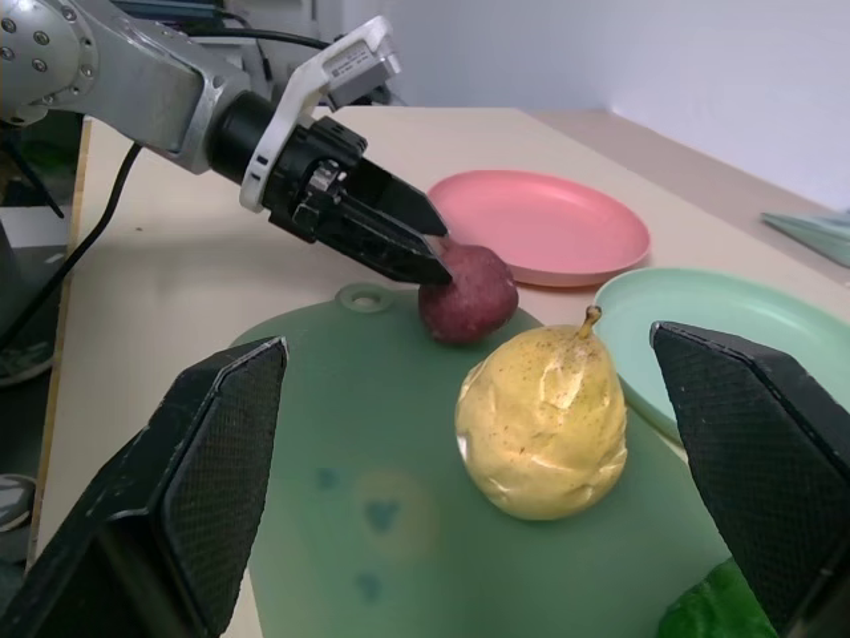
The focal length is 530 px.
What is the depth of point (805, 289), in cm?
44.3
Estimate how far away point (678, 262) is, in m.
0.46
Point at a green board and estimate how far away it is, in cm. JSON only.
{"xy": [381, 544], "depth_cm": 21.7}
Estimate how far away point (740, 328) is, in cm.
36.7
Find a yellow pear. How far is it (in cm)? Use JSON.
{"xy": [541, 406], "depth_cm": 19.4}
